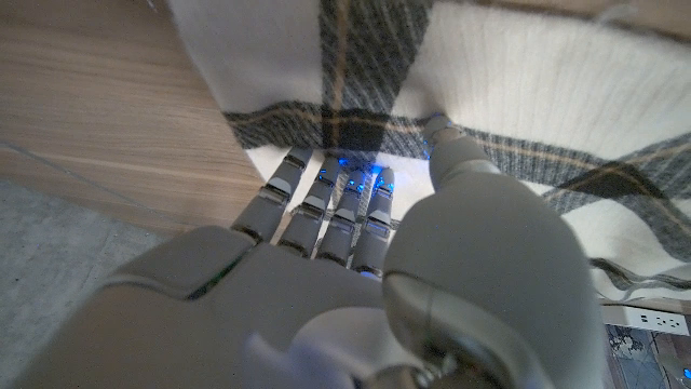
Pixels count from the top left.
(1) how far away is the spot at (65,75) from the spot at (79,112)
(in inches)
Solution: 2.0 in.
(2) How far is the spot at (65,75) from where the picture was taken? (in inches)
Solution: 6.0 in.
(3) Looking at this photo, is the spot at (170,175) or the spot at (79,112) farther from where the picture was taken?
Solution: The spot at (170,175).
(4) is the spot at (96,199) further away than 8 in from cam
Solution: Yes.
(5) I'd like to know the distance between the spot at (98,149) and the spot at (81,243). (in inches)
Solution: 19.3 in.
